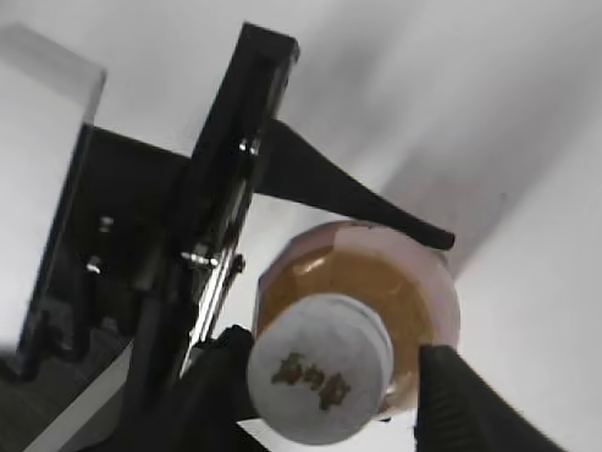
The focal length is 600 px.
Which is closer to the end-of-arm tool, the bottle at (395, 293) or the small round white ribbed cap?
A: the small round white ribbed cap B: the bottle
A
